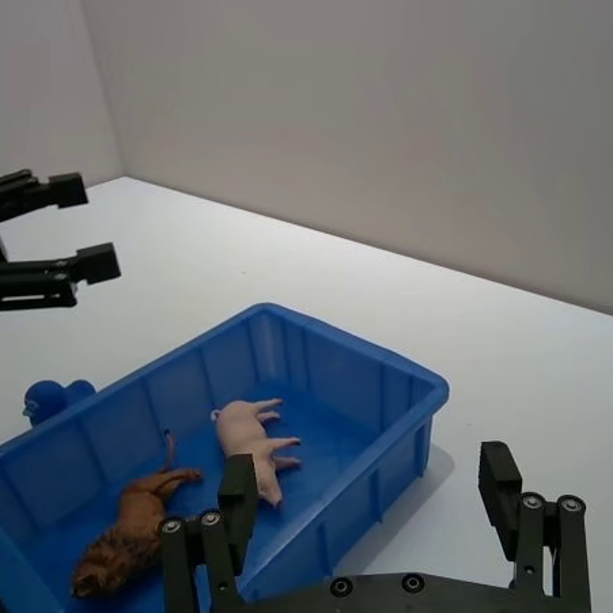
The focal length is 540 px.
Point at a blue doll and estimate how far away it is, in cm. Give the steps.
Location: (48, 400)
Opposite edges: (23, 411), (79, 379)
Apparent size = √((79 - 23)² + (411 - 379)²) = 64 px
Actual size ≈ 4.7 cm
Distance from the camera = focal length · actual size / apparent size = 540 · 4.7 / 64 = 39.7 cm
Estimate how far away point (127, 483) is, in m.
0.361
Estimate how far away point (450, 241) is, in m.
0.610
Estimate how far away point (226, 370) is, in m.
0.413
